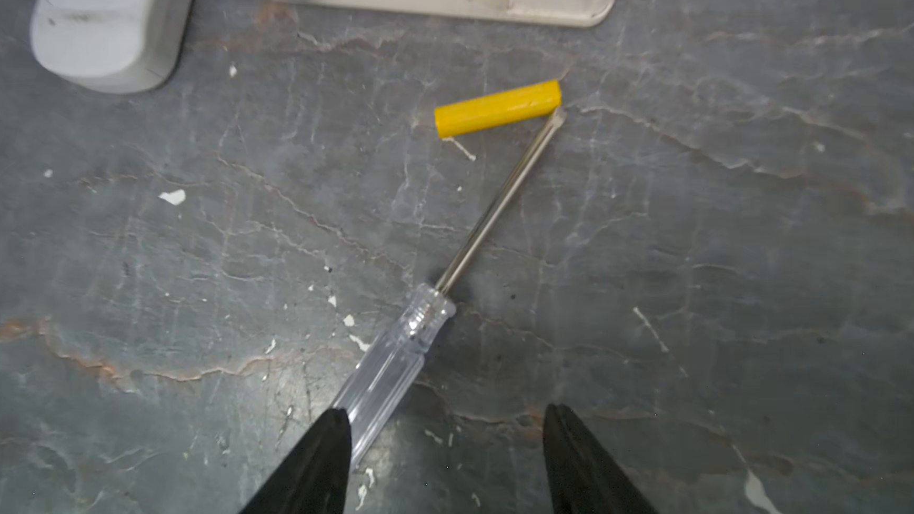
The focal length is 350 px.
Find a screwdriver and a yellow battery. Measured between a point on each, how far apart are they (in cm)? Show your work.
Screwdriver: pixel (374, 390), depth ~ 11.6 cm
Yellow battery: pixel (490, 111), depth ~ 12.1 cm
Offset in the image plane ~ 9.5 cm
Depth offset = 12.1 - 11.6 = 0.5 cm
Straight-line distance = sqrt(offset in the image plane**2 + depth offset**2) = sqrt(9.5**2 + 0.5**2) = 9.5 cm
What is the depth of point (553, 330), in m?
0.115
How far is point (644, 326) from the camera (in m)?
0.112
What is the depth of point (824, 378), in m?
0.103
